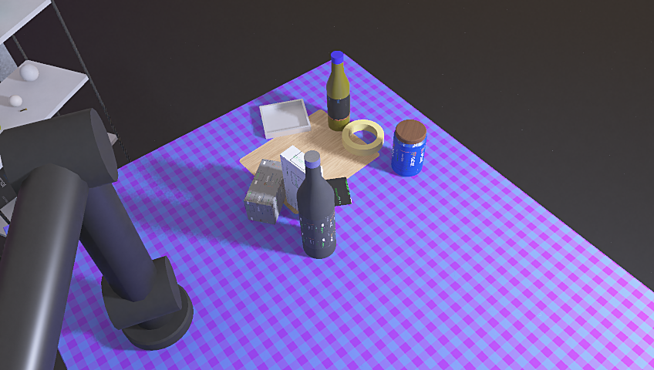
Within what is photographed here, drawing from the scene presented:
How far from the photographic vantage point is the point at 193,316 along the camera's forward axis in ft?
3.672

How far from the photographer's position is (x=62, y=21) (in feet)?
5.613

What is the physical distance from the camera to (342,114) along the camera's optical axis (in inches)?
55.11

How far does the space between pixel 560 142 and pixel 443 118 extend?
53.5 cm

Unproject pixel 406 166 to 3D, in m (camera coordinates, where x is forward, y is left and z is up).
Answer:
(1.302, -0.193, 0.046)

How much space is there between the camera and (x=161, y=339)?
41.62 inches

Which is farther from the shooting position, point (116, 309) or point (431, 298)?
point (431, 298)

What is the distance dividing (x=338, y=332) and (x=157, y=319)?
0.357 meters

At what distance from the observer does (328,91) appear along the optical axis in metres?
1.351

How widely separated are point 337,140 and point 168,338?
653 millimetres

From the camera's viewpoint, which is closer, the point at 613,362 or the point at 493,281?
the point at 613,362

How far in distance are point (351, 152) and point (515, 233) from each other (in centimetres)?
44.8

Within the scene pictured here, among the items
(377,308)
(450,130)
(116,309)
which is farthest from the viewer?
(450,130)

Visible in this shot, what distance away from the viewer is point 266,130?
1.435 meters

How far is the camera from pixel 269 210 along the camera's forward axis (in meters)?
1.219

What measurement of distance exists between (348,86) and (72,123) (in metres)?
0.756

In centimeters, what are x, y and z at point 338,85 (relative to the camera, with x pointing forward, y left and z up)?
(133.0, -3.0, 24.7)

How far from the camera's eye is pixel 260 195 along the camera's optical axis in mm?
1224

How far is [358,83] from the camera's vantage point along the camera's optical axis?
1.568 metres

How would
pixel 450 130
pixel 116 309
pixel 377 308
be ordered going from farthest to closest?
1. pixel 450 130
2. pixel 377 308
3. pixel 116 309

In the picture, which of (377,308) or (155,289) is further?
(377,308)

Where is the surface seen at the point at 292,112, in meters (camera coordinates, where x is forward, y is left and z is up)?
(1.497, 0.096, 0.203)

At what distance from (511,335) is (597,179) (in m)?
1.490
